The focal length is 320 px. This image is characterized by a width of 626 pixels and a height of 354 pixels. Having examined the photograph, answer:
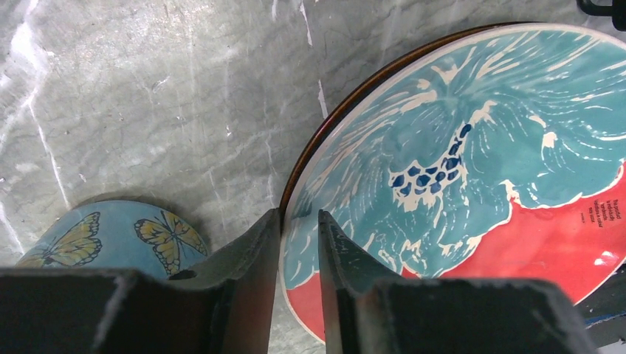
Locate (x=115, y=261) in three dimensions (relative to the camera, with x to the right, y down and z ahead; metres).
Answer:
(-0.082, 0.034, 0.132)

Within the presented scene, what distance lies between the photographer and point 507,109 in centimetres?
14.8

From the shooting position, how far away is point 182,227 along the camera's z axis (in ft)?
0.546

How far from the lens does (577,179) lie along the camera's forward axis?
0.572 ft

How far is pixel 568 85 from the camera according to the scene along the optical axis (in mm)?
140

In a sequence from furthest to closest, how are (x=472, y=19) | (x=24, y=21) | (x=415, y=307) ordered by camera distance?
(x=472, y=19) > (x=24, y=21) > (x=415, y=307)

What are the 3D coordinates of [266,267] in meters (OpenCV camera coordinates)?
(-0.014, 0.027, 0.099)

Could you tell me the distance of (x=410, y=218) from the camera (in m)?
0.173

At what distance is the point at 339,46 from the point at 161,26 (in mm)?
76

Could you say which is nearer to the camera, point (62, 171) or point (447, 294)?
point (447, 294)

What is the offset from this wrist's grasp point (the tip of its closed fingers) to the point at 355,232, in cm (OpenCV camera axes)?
(2.9, 1.1, 1.9)

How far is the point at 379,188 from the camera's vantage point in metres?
0.158

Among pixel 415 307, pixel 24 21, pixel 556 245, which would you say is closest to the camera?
pixel 415 307

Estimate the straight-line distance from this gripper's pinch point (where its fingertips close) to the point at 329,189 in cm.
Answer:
2.0

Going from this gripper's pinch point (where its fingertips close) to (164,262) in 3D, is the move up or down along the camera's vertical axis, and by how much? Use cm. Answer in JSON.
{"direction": "down", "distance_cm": 2.0}

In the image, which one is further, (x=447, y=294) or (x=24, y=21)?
(x=24, y=21)

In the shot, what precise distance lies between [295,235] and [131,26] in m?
0.112

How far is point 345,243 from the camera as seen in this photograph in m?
0.100

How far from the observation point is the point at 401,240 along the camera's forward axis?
179 millimetres

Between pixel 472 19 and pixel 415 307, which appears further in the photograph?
pixel 472 19

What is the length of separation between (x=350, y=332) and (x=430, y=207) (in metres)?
0.133

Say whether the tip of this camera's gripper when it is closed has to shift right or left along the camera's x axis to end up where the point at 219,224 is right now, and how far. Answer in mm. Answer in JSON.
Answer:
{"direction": "left", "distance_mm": 47}

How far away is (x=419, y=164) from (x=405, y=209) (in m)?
0.027

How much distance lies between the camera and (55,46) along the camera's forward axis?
0.419 ft

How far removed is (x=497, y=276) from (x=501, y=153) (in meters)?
0.090

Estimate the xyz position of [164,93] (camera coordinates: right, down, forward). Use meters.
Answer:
(-0.067, -0.039, 0.143)

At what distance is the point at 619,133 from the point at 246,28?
0.187m
